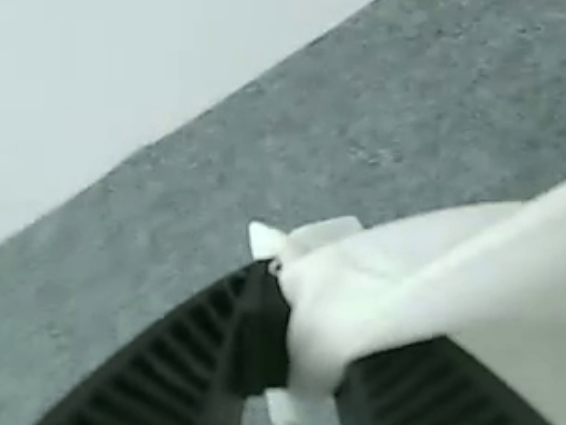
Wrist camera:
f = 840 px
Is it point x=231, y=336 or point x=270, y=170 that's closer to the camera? point x=231, y=336
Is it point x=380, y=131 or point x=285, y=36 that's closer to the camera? point x=380, y=131
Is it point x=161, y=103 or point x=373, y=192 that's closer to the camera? point x=373, y=192
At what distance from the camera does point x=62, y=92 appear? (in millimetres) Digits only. 504
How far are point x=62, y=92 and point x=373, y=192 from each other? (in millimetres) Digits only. 201
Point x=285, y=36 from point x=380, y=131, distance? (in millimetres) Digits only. 122
